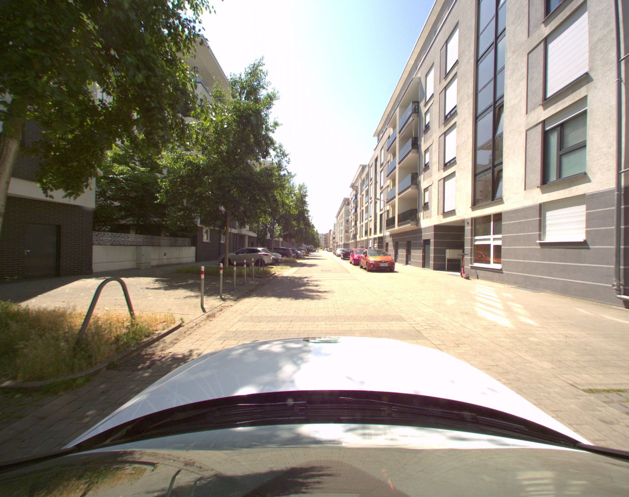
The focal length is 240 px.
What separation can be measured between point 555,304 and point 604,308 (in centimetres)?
91

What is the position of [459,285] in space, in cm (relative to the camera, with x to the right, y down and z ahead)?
(556, 150, 928)

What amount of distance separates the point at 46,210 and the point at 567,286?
18655mm

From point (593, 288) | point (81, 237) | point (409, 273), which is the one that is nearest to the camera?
point (593, 288)

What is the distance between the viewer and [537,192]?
27.2 feet

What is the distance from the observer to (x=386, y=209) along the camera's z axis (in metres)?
27.9

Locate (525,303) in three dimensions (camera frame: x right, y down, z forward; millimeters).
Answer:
(5549, 1485, 6320)

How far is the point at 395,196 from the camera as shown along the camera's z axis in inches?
889

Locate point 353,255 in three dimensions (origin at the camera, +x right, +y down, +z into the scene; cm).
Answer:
(311, 76, 2089)

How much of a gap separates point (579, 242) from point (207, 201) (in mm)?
13630

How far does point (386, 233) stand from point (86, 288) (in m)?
25.4

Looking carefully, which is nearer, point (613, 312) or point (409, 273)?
point (613, 312)

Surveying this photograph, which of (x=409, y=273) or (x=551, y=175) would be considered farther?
(x=409, y=273)

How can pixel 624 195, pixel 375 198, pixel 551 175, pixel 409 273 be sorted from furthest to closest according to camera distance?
pixel 375 198
pixel 409 273
pixel 551 175
pixel 624 195

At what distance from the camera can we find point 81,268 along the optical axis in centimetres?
1034

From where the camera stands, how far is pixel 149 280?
9682 mm

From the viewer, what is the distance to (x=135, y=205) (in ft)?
53.2

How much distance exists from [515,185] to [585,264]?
3.84 m

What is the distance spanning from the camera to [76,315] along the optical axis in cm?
449

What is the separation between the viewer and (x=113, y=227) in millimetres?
16414

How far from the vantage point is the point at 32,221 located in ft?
29.3

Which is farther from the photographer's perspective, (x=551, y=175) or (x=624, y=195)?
(x=551, y=175)

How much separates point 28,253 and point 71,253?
120 centimetres
